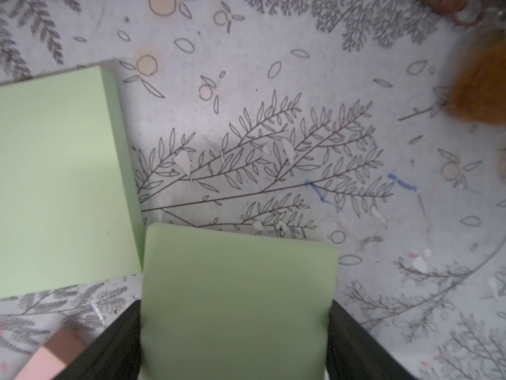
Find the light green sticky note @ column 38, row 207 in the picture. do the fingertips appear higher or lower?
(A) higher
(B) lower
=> B
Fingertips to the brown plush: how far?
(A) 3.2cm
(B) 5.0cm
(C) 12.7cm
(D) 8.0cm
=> C
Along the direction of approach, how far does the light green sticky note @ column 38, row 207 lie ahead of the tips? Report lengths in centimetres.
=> 1.4cm
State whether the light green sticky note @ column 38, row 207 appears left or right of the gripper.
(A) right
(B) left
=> B
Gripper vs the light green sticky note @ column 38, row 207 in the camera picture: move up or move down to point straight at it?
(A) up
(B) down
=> A
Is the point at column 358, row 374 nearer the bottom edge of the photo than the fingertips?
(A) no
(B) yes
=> B
